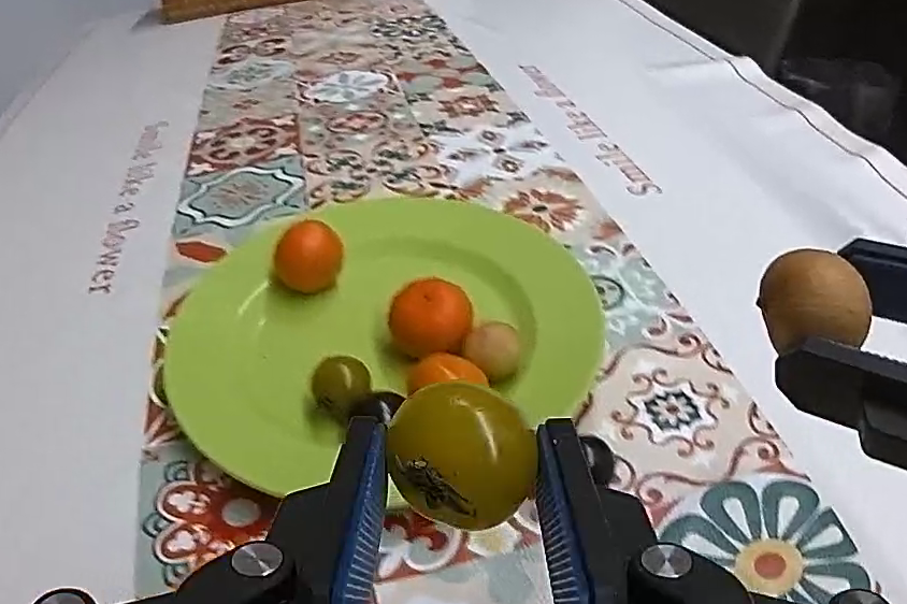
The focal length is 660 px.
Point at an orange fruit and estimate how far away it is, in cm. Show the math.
Pixel: (428, 312)
Opposite edges: (387, 324), (472, 307)
Apparent size = √((472 - 387)² + (324 - 307)²) = 87 px
Physical size ≈ 4.1 cm
Distance = focal length · physical size / apparent size = 660 · 4.1 / 87 = 31.1 cm
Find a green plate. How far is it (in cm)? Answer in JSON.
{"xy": [243, 351], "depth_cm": 32.8}
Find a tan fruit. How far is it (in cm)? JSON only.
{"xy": [810, 292], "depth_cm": 12.7}
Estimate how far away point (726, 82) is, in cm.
63.8
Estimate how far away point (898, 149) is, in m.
1.362
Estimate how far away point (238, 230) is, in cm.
43.8
